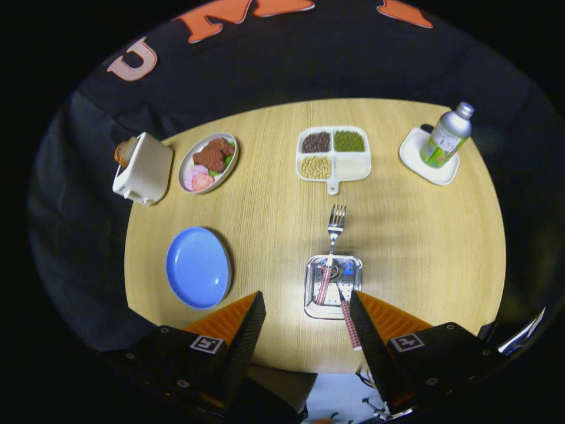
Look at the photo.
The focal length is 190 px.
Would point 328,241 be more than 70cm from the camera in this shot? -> No
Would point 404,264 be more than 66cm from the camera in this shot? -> No
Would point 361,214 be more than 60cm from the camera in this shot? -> No
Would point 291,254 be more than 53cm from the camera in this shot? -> No
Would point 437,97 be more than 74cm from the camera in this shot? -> No
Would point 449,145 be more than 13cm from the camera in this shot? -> Yes
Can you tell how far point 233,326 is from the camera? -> 9.0cm
